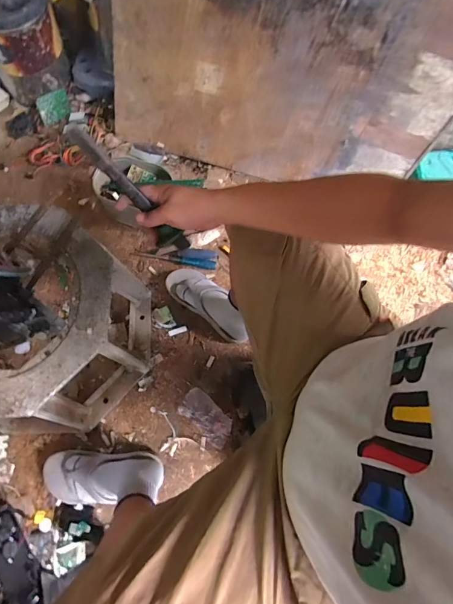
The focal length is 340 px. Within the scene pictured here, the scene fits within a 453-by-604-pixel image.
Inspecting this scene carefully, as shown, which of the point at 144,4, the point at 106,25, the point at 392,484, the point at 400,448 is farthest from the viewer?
the point at 106,25

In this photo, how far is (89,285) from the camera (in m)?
0.60

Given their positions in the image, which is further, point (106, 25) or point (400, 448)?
point (106, 25)

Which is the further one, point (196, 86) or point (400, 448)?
point (196, 86)

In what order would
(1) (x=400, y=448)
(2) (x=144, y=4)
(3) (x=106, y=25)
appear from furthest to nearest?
(3) (x=106, y=25)
(2) (x=144, y=4)
(1) (x=400, y=448)

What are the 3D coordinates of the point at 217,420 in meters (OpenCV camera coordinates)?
(-0.042, 0.287, 0.911)

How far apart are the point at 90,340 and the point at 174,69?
811 millimetres

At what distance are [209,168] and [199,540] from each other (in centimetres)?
99.7

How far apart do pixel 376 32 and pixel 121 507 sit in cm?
111.6

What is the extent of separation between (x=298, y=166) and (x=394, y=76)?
0.31m

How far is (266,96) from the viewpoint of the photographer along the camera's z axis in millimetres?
892

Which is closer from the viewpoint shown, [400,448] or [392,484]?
[392,484]

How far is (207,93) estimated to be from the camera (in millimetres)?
908

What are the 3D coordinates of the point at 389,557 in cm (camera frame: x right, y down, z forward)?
(9.3, 15.1, 24.9)

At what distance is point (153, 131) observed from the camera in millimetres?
1048

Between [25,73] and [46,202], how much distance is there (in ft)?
1.38

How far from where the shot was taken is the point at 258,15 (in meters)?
0.75

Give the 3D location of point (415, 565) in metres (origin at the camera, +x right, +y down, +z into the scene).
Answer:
(0.099, 0.142, 0.230)

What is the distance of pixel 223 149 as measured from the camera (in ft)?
3.40

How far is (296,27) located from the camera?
0.76m

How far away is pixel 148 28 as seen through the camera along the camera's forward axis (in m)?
0.82

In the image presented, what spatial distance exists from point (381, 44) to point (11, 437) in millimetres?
1288

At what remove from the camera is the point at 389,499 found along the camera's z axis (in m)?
0.27
